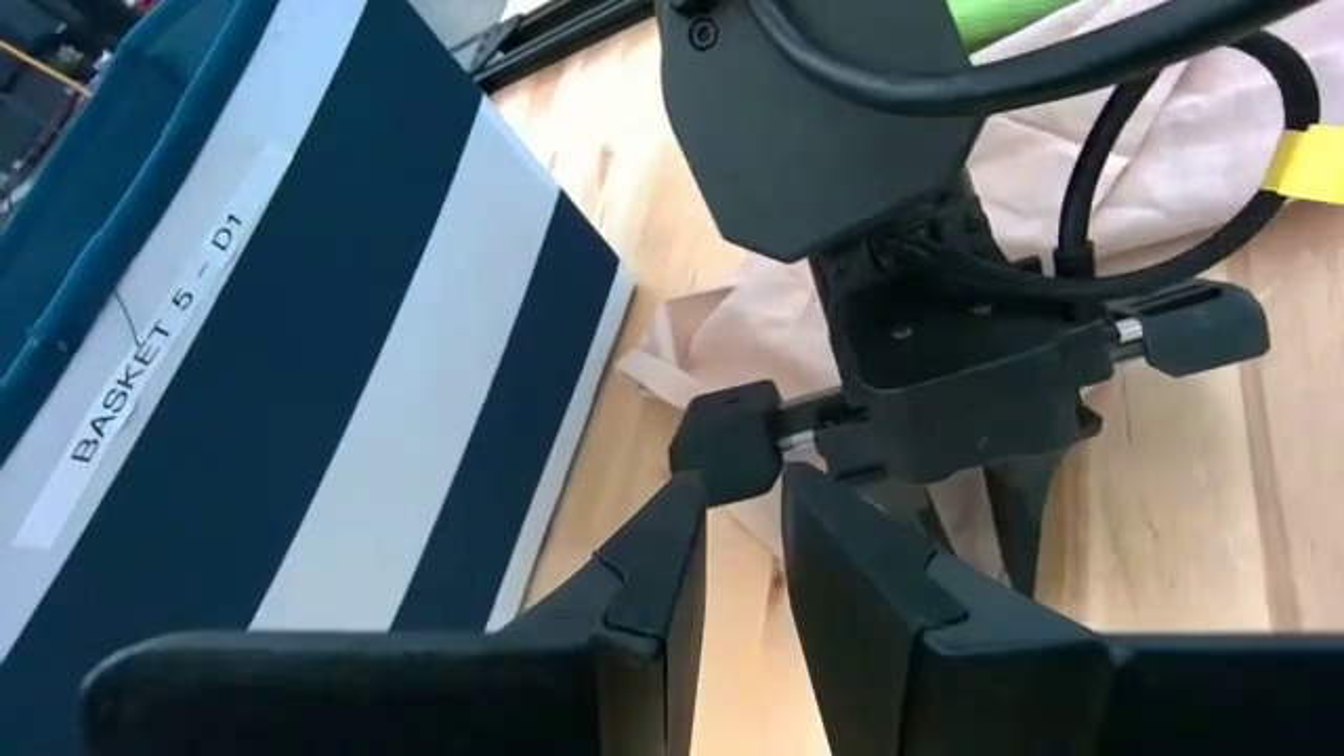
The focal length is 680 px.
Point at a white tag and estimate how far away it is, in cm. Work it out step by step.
Position in the image: (202, 276)
Opposite edges: (25, 547), (282, 150)
Size in the image = √((282 - 25)² + (547 - 150)²) = 473 px
True size ≈ 14.1 cm
Distance = focal length × true size / size in the image = 680 × 14.1 / 473 = 20.3 cm
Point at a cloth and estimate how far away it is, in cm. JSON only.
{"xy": [740, 334], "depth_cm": 37.5}
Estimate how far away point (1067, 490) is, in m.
0.258
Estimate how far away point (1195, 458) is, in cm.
24.0
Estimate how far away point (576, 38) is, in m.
0.627
